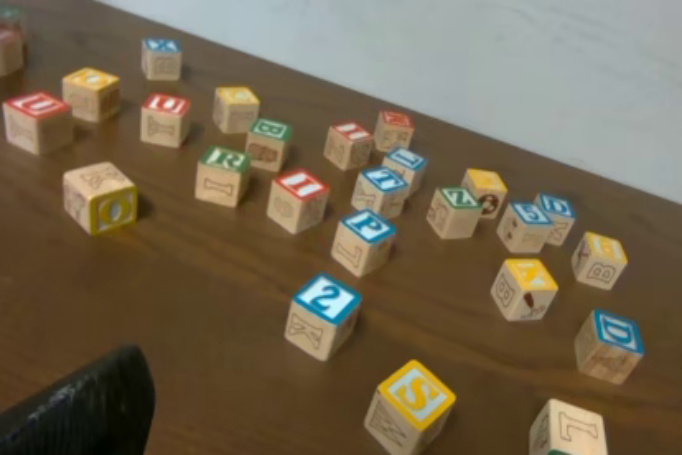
From the camera's perspective, is 'to the left of the butterfly block near (366, 234)' a wrong description of where the cube near (98, 188) is?
[A] yes
[B] no
Answer: B
Would pulling the cube near (98, 188) toward the butterfly block near (366, 234) mean dragging it to the left in the image?
[A] yes
[B] no
Answer: B
